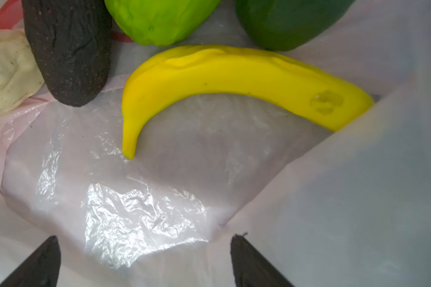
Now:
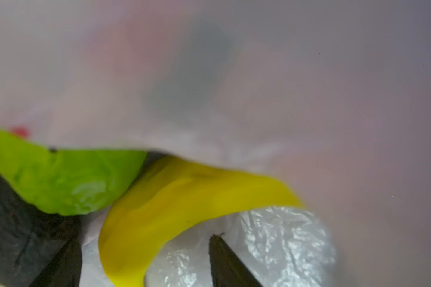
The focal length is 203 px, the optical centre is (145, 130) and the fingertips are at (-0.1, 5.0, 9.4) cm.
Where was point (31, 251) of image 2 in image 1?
[87, 50]
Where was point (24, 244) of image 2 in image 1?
[86, 42]
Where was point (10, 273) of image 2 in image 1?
[64, 58]
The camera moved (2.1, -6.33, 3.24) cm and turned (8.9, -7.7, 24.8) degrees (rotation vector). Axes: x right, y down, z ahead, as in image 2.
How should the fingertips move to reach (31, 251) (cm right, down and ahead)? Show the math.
Same point in image 1: (87, 50)
Lens distortion: small, but non-square pixels can throw off triangulation
Depth by eye ≈ 9.3 cm
Right of the camera ≈ -5.2 cm
Down from the camera ≈ 5.2 cm
Offset = (right, down, depth) - fingertips = (-5.2, 5.2, 9.3) - (-0.1, 5.0, 9.4) = (-5.1, 0.2, -0.1) cm
Between the fingers? no
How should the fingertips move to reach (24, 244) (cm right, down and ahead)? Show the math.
Same point in image 1: (86, 42)
Lens distortion: small, but non-square pixels can throw off triangulation
Depth by eye ≈ 9.2 cm
Right of the camera ≈ -5.5 cm
Down from the camera ≈ 4.8 cm
Offset = (right, down, depth) - fingertips = (-5.5, 4.8, 9.2) - (-0.1, 5.0, 9.4) = (-5.4, -0.2, -0.2) cm
Between the fingers? no
